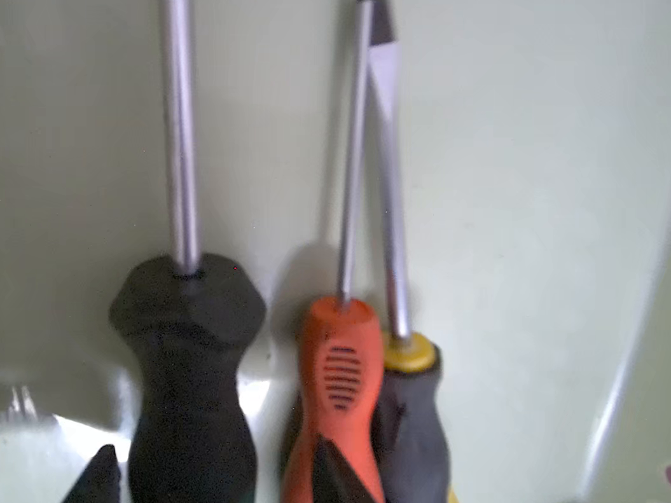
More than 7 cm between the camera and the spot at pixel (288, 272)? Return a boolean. True
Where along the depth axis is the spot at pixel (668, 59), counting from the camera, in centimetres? 13.1 cm.
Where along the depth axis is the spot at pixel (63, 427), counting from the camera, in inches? 3.7 in.
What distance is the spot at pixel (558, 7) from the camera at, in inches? 4.4 in.
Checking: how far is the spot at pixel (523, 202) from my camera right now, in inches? 5.1 in.
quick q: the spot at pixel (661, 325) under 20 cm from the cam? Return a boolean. True
